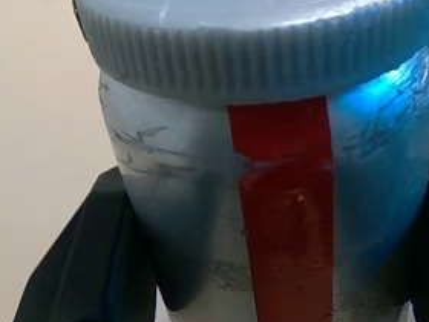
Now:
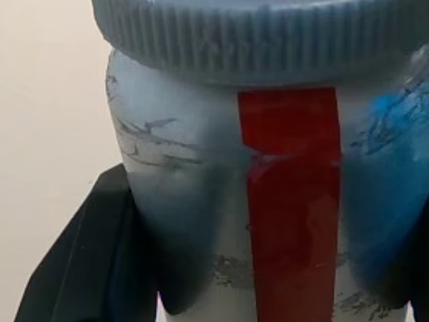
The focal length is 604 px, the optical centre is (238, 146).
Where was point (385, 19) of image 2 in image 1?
moved
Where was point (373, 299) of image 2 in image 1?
on the gripper
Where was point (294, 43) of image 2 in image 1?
moved
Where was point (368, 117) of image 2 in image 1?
moved
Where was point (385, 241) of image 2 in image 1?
on the gripper
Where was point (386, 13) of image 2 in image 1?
moved
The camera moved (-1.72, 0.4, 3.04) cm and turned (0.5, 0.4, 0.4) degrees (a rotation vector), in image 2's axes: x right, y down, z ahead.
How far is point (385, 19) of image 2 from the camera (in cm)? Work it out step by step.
Match in image 1: it moved, so can't triangulate
Depth by eye: about 8.2 cm
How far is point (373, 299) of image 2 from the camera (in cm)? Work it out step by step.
Match in image 1: it moves with the camera, so can't triangulate
Depth by eye: about 11.2 cm
